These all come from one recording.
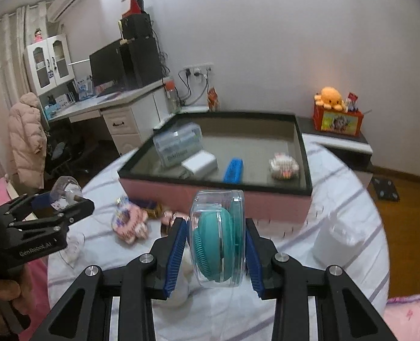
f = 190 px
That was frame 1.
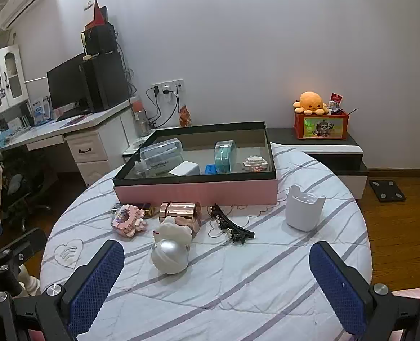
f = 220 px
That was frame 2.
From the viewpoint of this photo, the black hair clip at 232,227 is 30 cm away.
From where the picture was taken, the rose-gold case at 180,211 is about 30 cm away.
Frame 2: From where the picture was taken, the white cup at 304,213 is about 27 cm away.
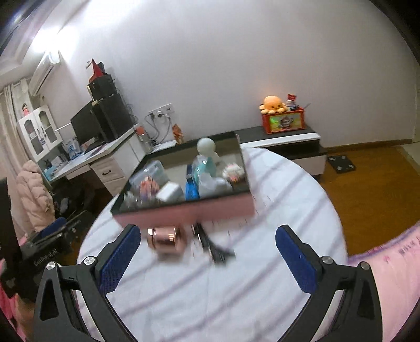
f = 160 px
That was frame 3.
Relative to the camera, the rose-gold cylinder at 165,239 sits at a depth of 23 cm.
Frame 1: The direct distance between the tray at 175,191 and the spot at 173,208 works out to 4 cm.
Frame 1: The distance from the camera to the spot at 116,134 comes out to 121 cm.
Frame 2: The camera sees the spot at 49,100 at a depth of 170 cm.
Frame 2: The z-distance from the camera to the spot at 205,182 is 34 cm.
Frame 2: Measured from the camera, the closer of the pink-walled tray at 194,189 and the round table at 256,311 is the round table.
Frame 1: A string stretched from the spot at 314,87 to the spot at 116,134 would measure 144 cm.
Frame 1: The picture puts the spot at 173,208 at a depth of 27 cm.
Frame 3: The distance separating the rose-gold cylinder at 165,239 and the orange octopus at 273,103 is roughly 113 cm.
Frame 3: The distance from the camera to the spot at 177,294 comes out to 18 cm.
